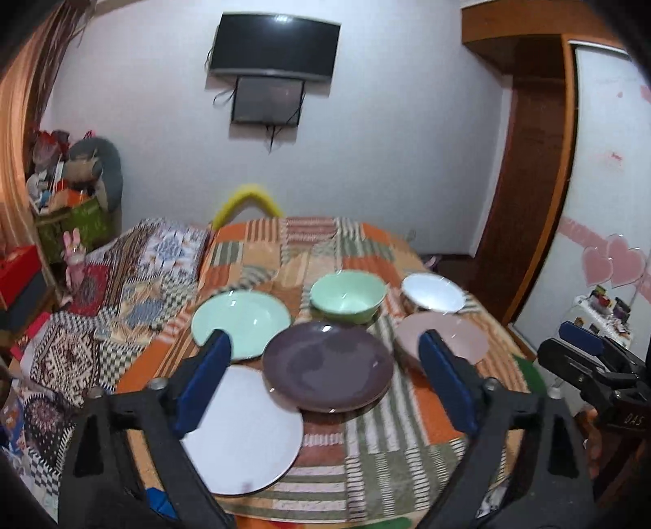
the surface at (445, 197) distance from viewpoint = 1.90 m
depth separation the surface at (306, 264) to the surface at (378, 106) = 0.70 m
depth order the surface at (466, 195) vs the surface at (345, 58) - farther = the surface at (466, 195)
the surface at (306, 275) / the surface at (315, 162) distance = 1.08 m
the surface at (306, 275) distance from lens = 0.63 m
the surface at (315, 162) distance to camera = 1.49 m
